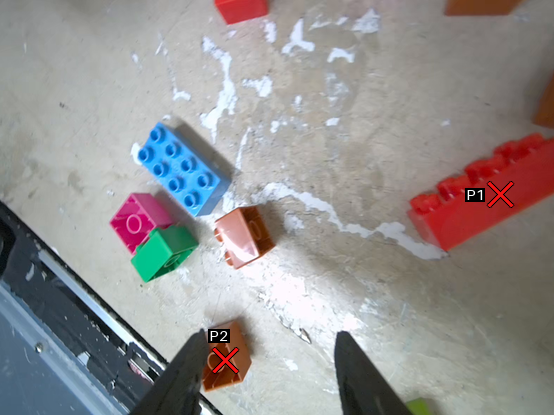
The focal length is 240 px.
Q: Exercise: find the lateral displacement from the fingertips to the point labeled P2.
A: 31 mm left
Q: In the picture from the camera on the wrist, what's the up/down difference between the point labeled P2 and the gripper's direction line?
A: 72 mm down
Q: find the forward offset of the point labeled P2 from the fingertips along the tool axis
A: 41 mm
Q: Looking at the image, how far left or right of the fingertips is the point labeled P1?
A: 106 mm right
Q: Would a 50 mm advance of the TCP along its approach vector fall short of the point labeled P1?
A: No
